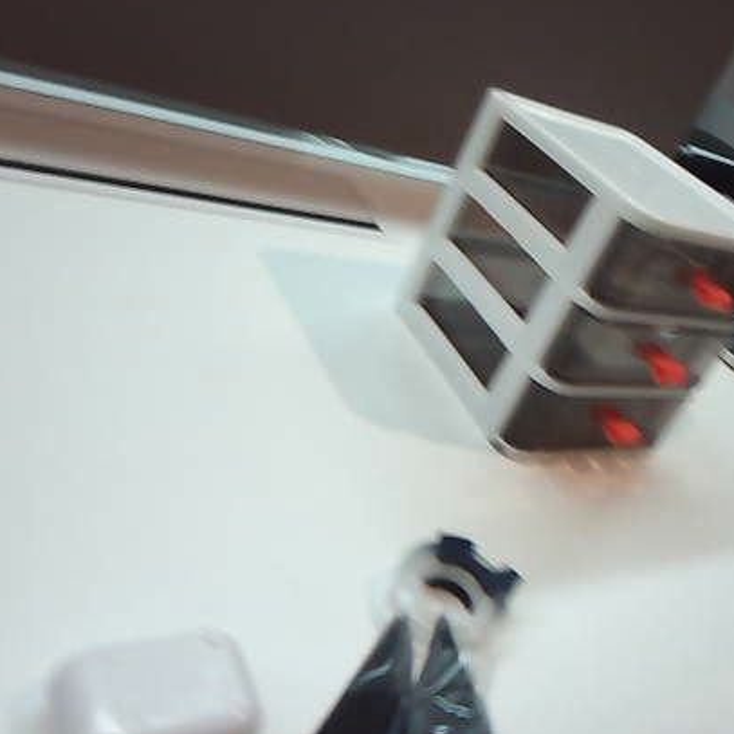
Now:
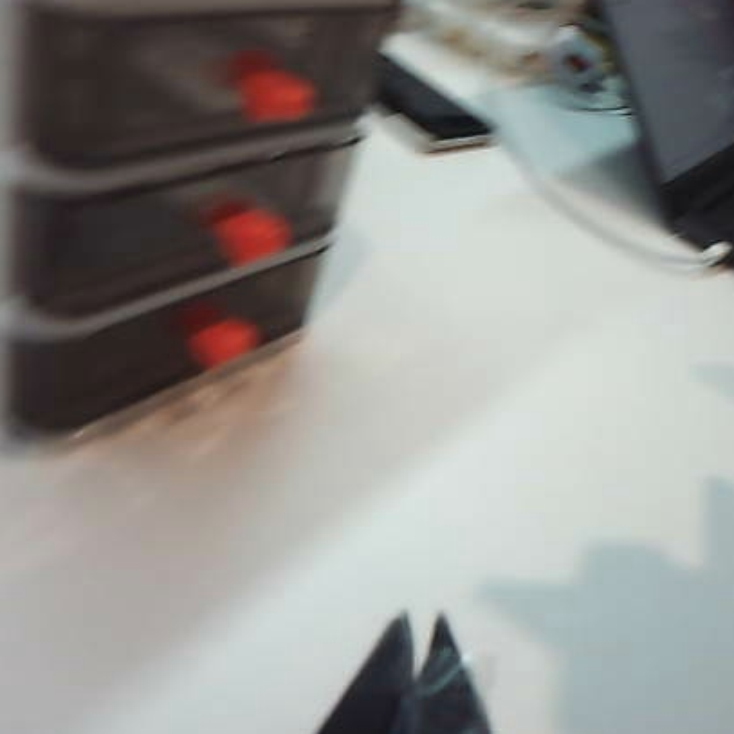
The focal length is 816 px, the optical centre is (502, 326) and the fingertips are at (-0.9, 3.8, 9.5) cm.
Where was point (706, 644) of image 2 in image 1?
out of view
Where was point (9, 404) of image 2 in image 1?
[508, 423]
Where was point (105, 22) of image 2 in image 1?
[650, 239]
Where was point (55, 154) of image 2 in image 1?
[599, 296]
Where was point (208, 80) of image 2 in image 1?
[681, 279]
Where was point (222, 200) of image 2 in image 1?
[655, 347]
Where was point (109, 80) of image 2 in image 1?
[638, 267]
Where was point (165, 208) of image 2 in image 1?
[632, 340]
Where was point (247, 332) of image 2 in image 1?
[635, 434]
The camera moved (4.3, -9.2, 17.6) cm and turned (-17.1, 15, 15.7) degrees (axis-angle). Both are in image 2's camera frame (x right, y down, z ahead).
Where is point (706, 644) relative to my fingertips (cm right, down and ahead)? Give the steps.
Match in image 1: out of view, so can't triangulate
Depth by eye ≈ 30.5 cm
Right of the camera = (x − centre x) × depth / focal length = (706 − 502) × 30.5 / 816 = 7.6 cm
Down from the camera = (y − centre y) × depth / focal length = (644 − 326) × 30.5 / 816 = 11.9 cm
From the fingertips = (right, down, depth) − fingertips = (7.6, 11.9, 30.5) − (-0.9, 3.8, 9.5) = (8.5, 8.1, 21.0) cm
Between the fingers? no
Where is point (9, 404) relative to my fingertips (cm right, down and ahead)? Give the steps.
Match in image 1: (508, 423)
Lens distortion: small
Corrected for the turn = (508, 423) rotated by (17.1, -15, -15.7) degrees = (283, 203)
Disparity in x = 283 − 9 = 274 px
Pixels from centre = 283 − 502 = -219 px
Depth = (focal length × move right − pixels from centre × move ahead) / disparity = (816 × 4.3 − (-219) × 17.6) / 274 = (3508.8 − (-3854.4)) / 274 = 7363.2 / 274 = 26.9 cm
Right of the camera ≈ -16.1 cm
Down from the camera ≈ 2.6 cm
From the fingertips = (right, down, depth) − fingertips = (-16.1, 2.6, 26.9) − (-0.9, 3.8, 9.5) = (-15.2, -1.2, 17.4) cm
Between the fingers? no
